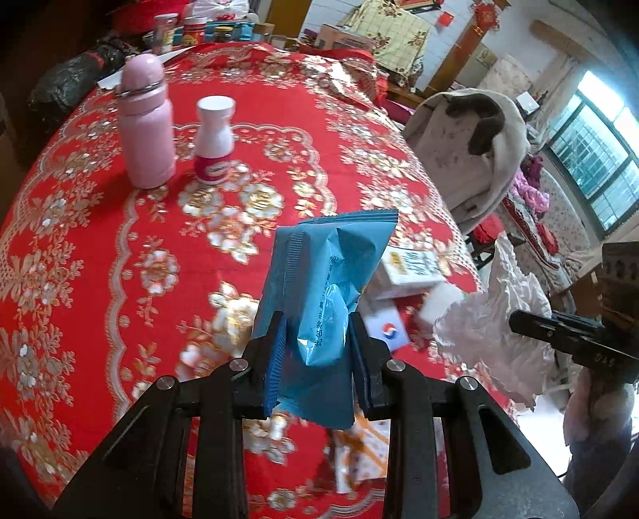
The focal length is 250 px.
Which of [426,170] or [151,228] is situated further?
[426,170]

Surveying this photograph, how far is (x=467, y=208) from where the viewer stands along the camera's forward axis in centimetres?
76.7

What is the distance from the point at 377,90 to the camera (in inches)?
23.38

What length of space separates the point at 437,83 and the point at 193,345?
11.948ft

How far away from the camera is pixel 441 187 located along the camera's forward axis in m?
0.864

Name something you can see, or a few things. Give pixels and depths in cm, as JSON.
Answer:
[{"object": "blue wrapper", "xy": [328, 287], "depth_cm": 12.0}, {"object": "white bottle", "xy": [215, 139], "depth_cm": 23.7}, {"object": "pink flask", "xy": [146, 127], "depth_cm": 18.5}]

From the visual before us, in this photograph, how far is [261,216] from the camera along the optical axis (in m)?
0.289

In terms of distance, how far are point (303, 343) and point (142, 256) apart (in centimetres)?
21.4

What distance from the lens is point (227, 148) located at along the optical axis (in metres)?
0.256

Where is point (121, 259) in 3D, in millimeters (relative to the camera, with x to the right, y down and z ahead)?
(-210, -2, 205)

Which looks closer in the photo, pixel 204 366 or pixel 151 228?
pixel 204 366

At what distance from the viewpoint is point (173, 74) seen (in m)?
0.430

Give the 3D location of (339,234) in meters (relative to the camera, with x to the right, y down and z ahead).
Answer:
(0.012, -0.014, 0.127)

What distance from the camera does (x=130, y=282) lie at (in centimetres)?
19.9

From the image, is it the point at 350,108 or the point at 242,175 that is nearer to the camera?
the point at 242,175

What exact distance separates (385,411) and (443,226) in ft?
1.359

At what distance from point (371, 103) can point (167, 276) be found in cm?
69.0

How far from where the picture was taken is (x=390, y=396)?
0.068 m
